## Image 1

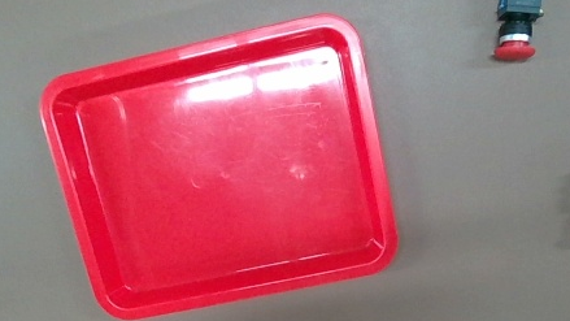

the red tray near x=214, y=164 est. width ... 33.1 cm
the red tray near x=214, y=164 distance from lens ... 53.8 cm
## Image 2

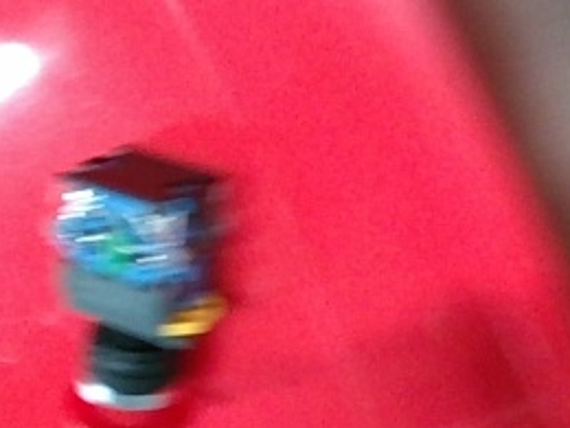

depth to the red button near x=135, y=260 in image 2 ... 21.2 cm
